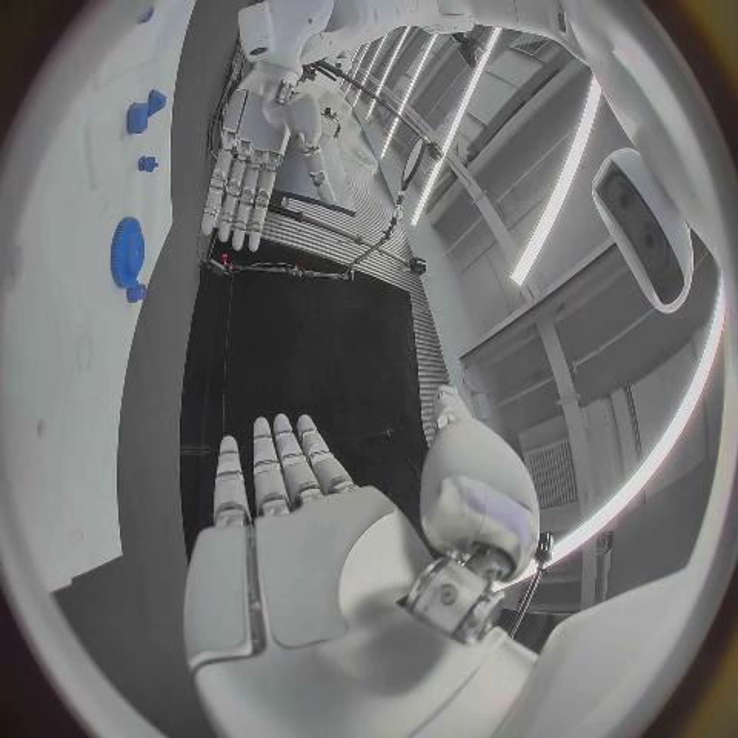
[INFO] more distant: the surface at x=423, y=352 or the surface at x=411, y=402: The surface at x=423, y=352.
[INFO] dist the surface at x=398, y=412 to the surface at x=354, y=348: 0.39 m.
[INFO] true distance the surface at x=394, y=395 to the surface at x=411, y=402: 0.14 m.
[INFO] depth reading for the surface at x=394, y=395: 1.18 m.
[INFO] the surface at x=391, y=443 z distance from camera: 1.07 m.
[INFO] the surface at x=383, y=375 distance from lens: 1.17 m.
[INFO] the surface at x=423, y=352 → the surface at x=391, y=443 length: 0.65 m.
[INFO] depth at the surface at x=398, y=412: 1.16 m.
